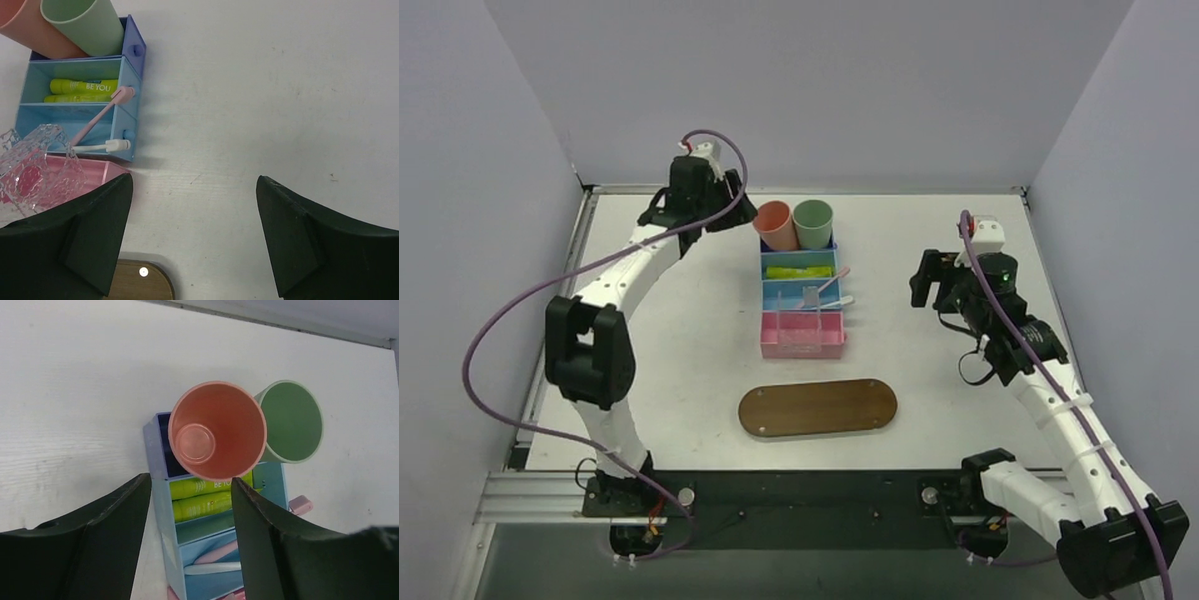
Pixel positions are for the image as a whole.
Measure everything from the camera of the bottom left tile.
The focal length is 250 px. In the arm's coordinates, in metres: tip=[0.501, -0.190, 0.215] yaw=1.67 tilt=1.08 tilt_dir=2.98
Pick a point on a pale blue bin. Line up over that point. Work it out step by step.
Pale blue bin: at (161, 513)
Going straight down, the gripper lands at: (131, 483)
Offset right in the picture ≈ 0.034 m
Offset up in the picture ≈ -0.037 m
Picture right, in the arm's axes = (cos(yaw), sin(yaw)) = (cos(1.67), sin(1.67)) = (-0.099, 0.995)
Picture up, in the arm's axes = (-sin(yaw), cos(yaw)) = (-0.995, -0.099)
Move = offset right * picture right + offset up * picture up = 0.034 * (-0.099, 0.995) + (-0.037) * (-0.995, -0.099) = (0.033, 0.037) m
New position = tip + move = (0.501, -0.190) + (0.033, 0.037) = (0.534, -0.153) m
Distance to move = sqrt(0.033^2 + 0.037^2) = 0.050 m
Lined up already (within 0.02 m)? 0.050 >= 0.02, so no
